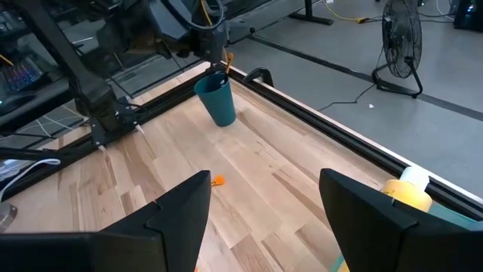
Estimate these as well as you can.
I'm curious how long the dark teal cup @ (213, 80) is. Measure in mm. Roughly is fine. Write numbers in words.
One hundred twenty-five millimetres.

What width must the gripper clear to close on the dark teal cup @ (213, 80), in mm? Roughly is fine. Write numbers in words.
Sixty-seven millimetres.

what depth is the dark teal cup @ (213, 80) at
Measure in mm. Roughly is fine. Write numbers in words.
Five hundred eighty millimetres.

